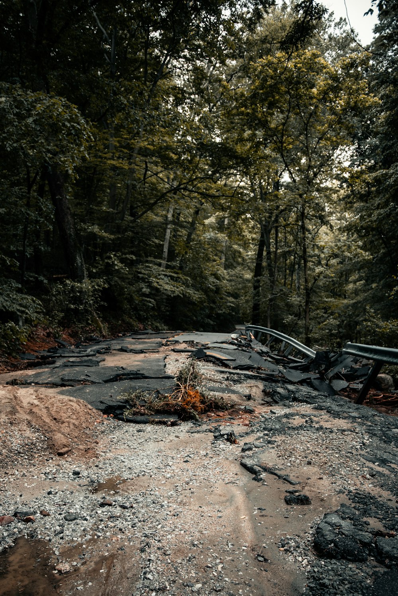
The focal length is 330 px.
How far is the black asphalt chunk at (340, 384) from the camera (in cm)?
639.8
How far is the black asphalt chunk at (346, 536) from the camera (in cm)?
195.9
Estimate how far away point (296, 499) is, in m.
2.439
